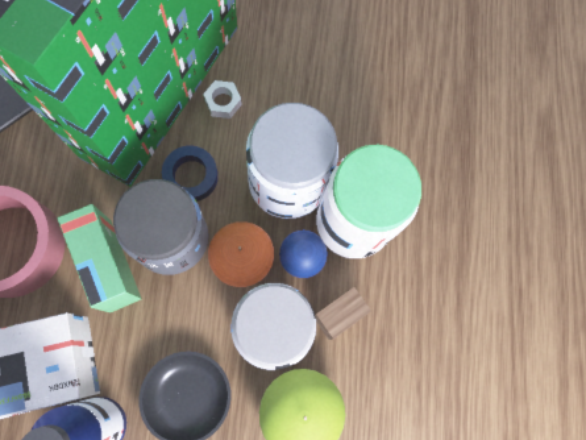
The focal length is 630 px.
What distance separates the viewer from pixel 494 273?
2.043ft

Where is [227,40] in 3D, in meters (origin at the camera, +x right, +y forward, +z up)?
(-0.068, 0.651, 0.186)

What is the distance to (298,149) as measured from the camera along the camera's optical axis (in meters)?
0.513

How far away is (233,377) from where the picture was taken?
592 mm

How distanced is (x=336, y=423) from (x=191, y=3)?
0.366 m

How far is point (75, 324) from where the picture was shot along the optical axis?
0.551m

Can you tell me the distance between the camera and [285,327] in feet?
1.525

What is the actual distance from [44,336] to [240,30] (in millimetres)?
353

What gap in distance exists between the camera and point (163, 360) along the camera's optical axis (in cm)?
57.6

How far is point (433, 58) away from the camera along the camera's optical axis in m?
0.667

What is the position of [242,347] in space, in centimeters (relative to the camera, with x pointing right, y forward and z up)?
(-3.5, 46.1, -9.1)

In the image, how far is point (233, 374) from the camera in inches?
23.34

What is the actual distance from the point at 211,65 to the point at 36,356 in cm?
31.8

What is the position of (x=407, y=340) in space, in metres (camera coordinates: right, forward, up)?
(0.110, 0.606, -0.115)

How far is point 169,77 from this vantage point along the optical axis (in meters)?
0.558
